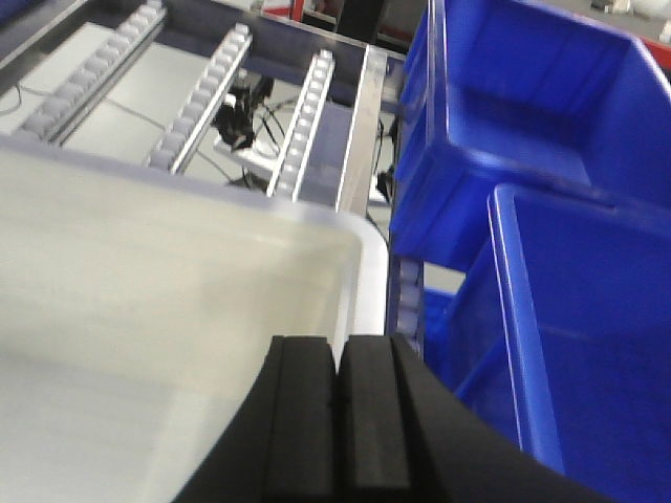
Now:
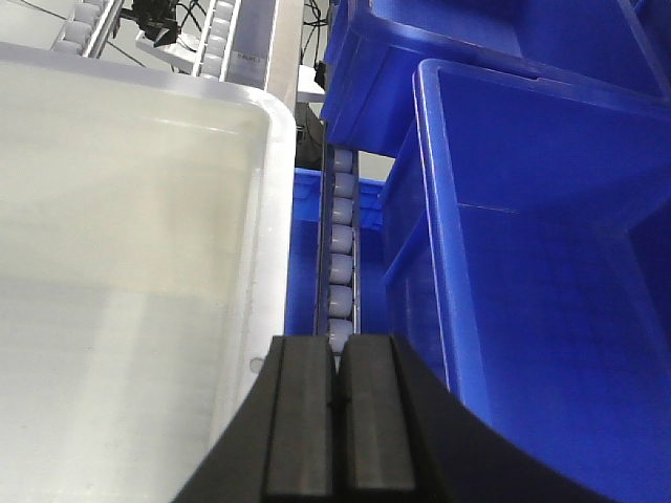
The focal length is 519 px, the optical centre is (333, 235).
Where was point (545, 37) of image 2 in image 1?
[613, 163]
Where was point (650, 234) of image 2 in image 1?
out of view
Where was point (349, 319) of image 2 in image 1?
hidden
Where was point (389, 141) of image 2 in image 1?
[458, 257]
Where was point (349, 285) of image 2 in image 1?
hidden
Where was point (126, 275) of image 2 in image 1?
[196, 377]
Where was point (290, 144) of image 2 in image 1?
[382, 269]
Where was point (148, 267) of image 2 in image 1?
[218, 372]
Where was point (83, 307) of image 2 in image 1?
[150, 407]
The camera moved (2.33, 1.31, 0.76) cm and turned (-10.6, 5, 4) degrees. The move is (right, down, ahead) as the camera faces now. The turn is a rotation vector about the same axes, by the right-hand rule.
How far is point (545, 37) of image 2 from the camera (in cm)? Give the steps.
Match in image 1: (613, 163)
Lens distortion: small
Without the rotation = (613, 163) rotated by (10.6, -5, -4) degrees = (559, 48)
Parallax in x = 559 - 545 = 14 px
Pixels from centre = 559 - 333 = 226 px
Depth = (focal length · move right - pixels from centre · move ahead) / parallax = (519 · 2.33 - 226 · 0.76) / 14 = (1209.27 - 171.76) / 14 = 1037.51 / 14 = 74.1 cm
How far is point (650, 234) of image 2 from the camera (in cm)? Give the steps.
Match in image 1: out of view, so can't triangulate
Depth by eye ≈ 59.6 cm
